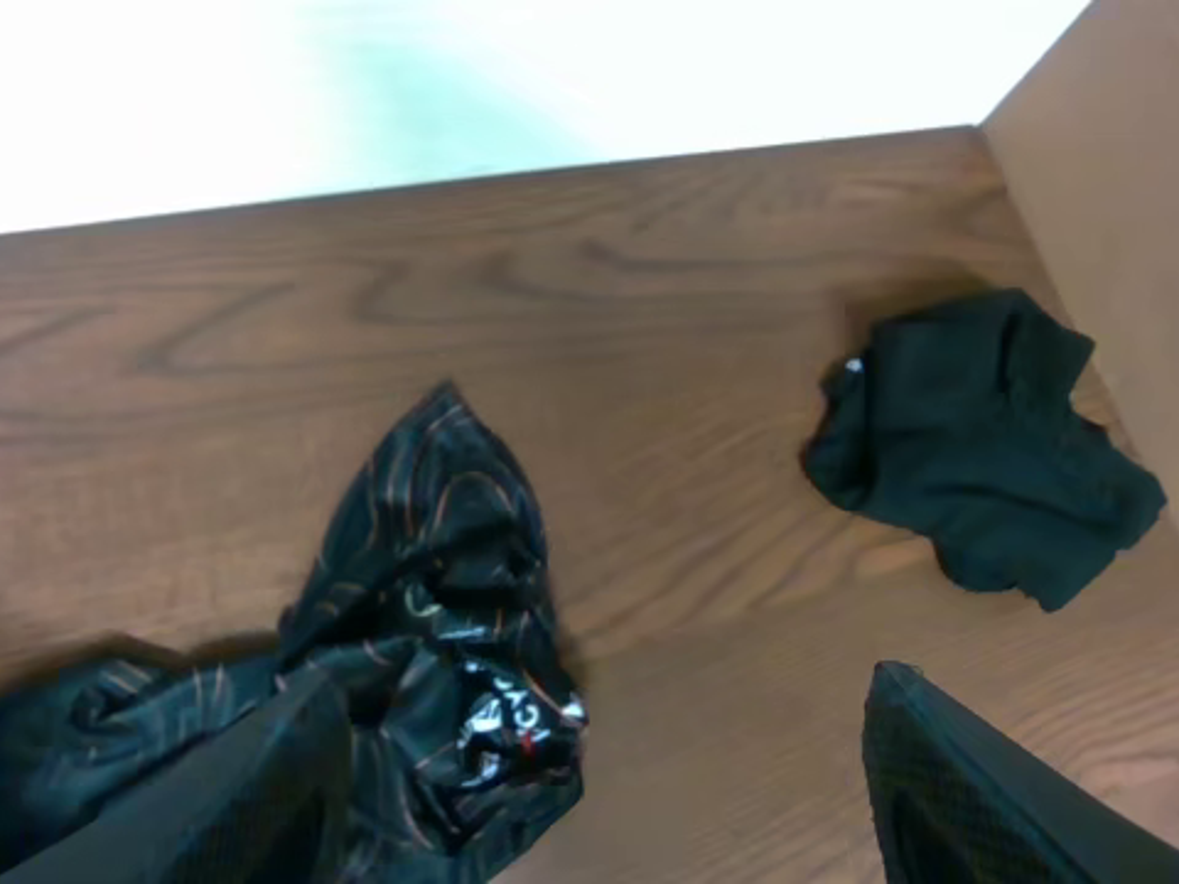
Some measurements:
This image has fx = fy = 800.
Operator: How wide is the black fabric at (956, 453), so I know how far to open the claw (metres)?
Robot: 0.219
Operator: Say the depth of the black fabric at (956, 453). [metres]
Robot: 0.519
